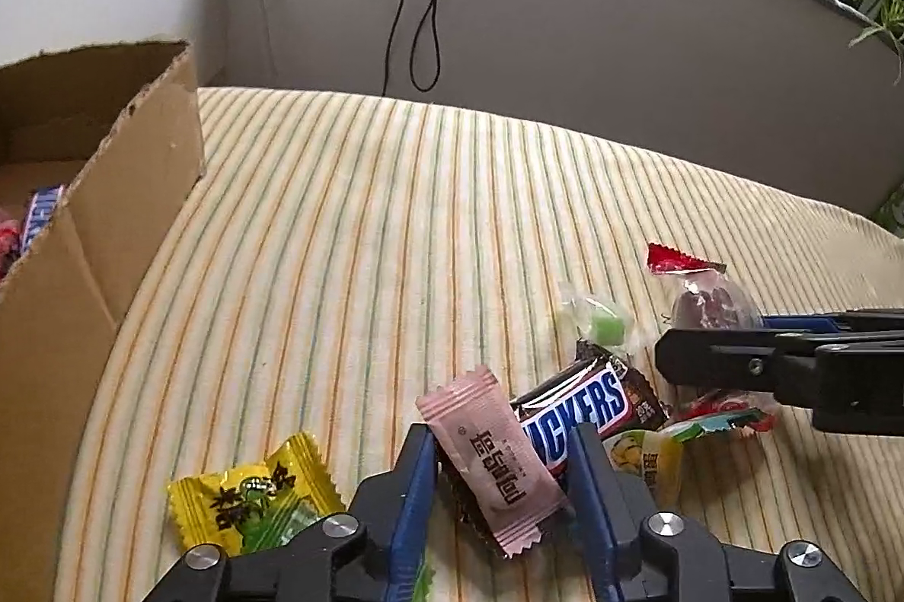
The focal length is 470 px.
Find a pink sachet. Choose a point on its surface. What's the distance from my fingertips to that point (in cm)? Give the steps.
Where the fingertips would meet: pixel (500, 437), depth: about 13.1 cm
Pink sachet: pixel (493, 466), depth: about 11.3 cm
Forward = object depth - fingertip depth = 11.3 - 13.1 = -1.8 cm
Right of the fingertips: about -0.2 cm
Down from the fingertips: about 0.3 cm
Straight-line distance = sqrt(forward^2 + right^2 + down^2) = sqrt((-1.8)^2 + (-0.2)^2 + 0.3^2) = 1.8 cm
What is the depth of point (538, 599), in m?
0.11
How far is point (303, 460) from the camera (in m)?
0.11
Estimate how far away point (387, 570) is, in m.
0.07
